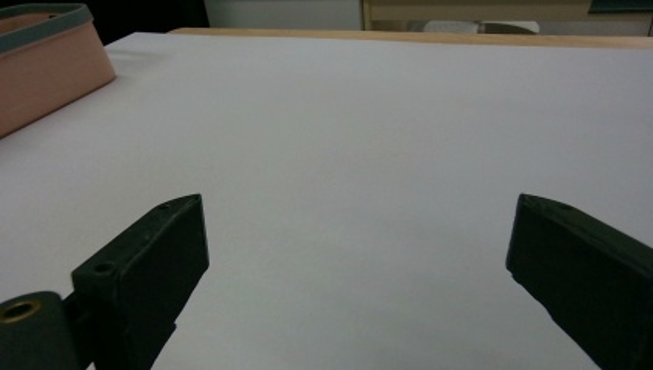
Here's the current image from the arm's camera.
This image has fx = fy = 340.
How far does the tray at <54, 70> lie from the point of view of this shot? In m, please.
Roughly 0.387 m.
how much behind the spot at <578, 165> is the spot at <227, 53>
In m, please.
Roughly 0.263 m.
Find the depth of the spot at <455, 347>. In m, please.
Roughly 0.142 m.
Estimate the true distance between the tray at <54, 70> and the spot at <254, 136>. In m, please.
Roughly 0.285 m.
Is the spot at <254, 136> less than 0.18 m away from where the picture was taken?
No.
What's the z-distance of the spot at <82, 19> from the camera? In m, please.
Roughly 0.396 m.
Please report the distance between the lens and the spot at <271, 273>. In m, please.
Roughly 0.184 m.
